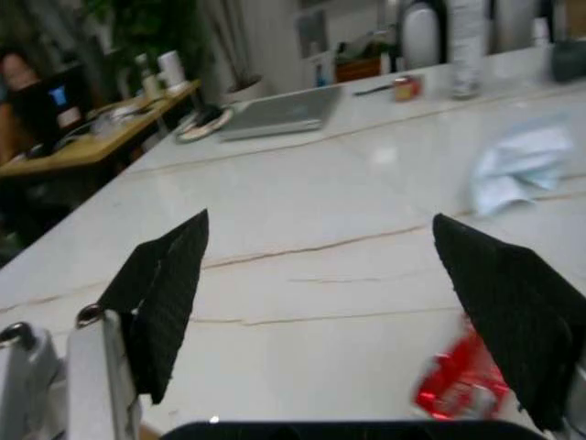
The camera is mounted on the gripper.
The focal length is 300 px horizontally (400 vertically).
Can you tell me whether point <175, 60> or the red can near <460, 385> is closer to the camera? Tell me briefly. Closer: the red can near <460, 385>
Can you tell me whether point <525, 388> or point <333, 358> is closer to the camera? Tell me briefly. Closer: point <525, 388>
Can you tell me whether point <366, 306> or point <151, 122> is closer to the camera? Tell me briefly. Closer: point <366, 306>
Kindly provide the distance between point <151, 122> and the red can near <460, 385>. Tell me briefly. Best guess: 159.8 cm.
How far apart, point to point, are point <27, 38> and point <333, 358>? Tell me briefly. 383.7 cm or so.
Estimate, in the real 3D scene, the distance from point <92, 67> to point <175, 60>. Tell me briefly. Roughly 159.3 cm.
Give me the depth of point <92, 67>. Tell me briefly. Around 272.6 cm.
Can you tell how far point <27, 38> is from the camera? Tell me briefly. Maybe 279.2 cm.
